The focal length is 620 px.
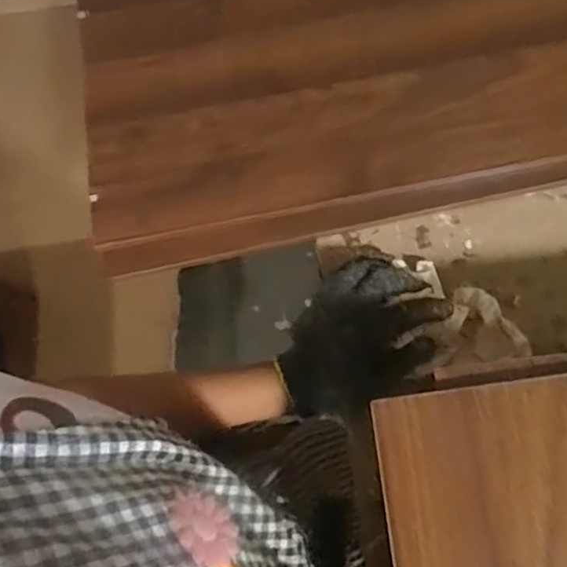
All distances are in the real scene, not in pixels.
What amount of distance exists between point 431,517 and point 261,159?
0.381 meters

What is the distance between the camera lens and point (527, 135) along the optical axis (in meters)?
0.576

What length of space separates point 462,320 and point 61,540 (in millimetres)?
378

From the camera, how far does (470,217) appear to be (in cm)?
58.7

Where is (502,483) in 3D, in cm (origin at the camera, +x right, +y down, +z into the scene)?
(12.7, 11.6, 35.4)

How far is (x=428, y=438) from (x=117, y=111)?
1.542ft

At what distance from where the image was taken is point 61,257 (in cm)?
144.8

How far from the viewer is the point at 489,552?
350 millimetres

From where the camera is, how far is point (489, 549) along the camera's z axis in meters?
0.350

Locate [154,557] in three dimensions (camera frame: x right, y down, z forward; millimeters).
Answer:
(-51, 111, 261)

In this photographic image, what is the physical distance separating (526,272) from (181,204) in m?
0.340

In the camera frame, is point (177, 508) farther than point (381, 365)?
No

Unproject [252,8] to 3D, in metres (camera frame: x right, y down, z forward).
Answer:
(-0.032, -0.294, 0.660)

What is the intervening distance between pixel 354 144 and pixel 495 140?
0.136m

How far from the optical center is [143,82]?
0.661 meters

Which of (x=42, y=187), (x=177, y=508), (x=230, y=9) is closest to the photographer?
(x=177, y=508)

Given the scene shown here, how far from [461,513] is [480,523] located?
12mm

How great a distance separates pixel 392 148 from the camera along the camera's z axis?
23.50 inches

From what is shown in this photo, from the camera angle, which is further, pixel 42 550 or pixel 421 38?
pixel 421 38

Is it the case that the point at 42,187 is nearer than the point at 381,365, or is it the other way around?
the point at 381,365

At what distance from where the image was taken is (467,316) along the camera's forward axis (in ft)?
1.781

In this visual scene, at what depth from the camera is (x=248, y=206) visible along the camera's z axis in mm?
596

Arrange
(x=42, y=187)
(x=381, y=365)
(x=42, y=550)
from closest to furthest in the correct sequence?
(x=42, y=550)
(x=381, y=365)
(x=42, y=187)
